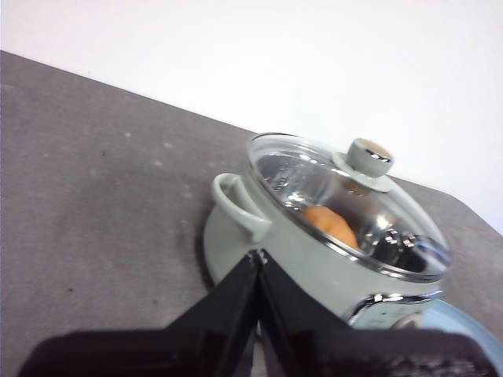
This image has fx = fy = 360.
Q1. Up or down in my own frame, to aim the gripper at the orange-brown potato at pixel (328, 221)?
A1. down

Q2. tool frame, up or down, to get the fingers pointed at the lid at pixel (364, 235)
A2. down

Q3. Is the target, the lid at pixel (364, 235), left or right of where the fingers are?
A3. right

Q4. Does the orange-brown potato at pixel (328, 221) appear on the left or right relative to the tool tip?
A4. right

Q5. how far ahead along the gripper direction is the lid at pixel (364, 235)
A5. 274mm

